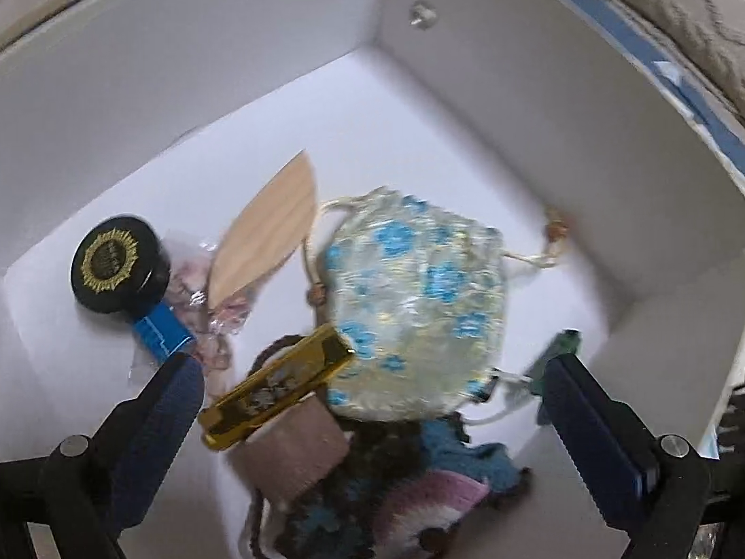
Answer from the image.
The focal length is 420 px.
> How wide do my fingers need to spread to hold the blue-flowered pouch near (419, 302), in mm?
Just about 86 mm.
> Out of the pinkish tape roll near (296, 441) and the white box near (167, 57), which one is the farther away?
It would be the white box.
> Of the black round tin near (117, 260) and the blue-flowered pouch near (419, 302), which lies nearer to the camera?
The black round tin is in front.
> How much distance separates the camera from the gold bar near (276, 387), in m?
It's about 0.167 m away.
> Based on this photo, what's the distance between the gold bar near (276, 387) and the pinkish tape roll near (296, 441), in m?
Somewhere around 0.032 m.
